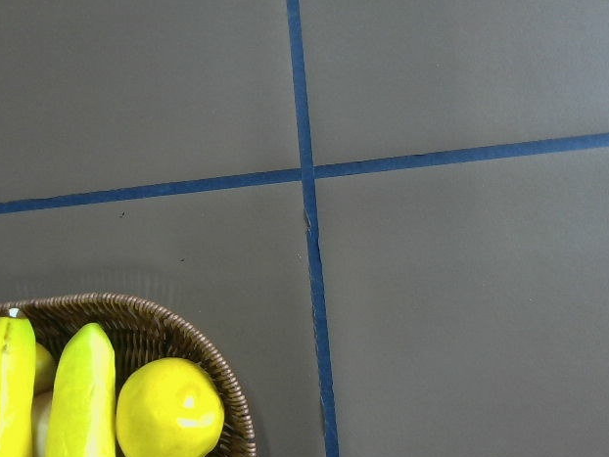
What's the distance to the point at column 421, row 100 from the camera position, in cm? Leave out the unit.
35.1
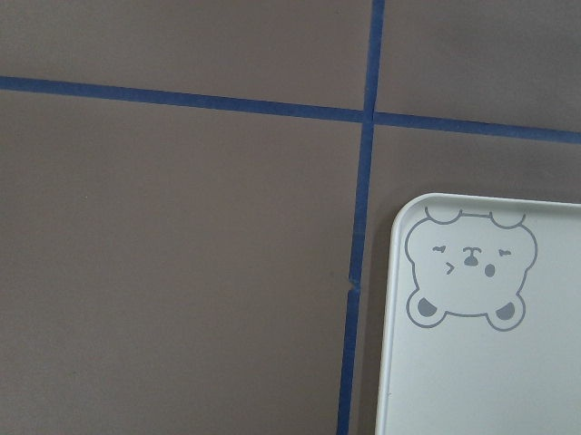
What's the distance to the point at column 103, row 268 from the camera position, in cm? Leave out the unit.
32.5
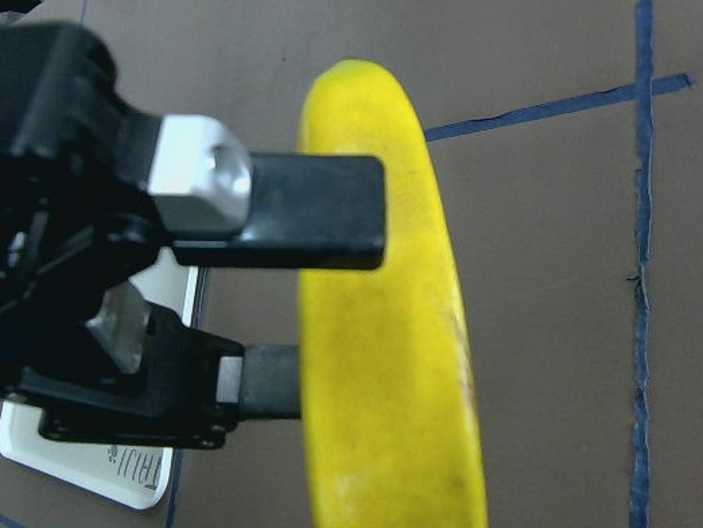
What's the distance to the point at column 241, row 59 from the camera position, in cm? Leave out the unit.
63.4
